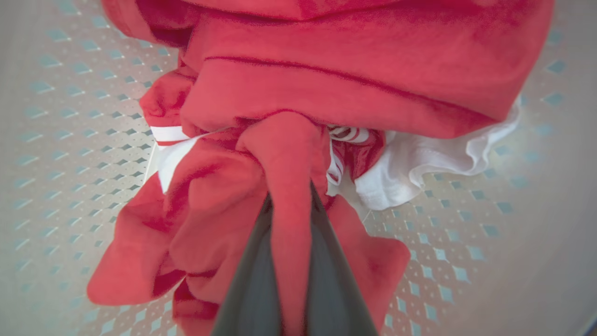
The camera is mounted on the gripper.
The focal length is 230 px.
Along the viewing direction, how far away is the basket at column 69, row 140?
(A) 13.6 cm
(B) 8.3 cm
A
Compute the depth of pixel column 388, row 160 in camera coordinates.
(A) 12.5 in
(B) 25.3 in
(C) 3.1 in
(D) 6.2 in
D
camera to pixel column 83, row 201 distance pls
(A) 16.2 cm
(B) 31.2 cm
A
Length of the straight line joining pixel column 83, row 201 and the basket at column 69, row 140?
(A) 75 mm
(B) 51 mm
B
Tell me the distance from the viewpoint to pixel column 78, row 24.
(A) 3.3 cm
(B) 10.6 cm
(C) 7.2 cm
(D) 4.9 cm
B
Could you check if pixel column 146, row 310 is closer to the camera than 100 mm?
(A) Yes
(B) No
B
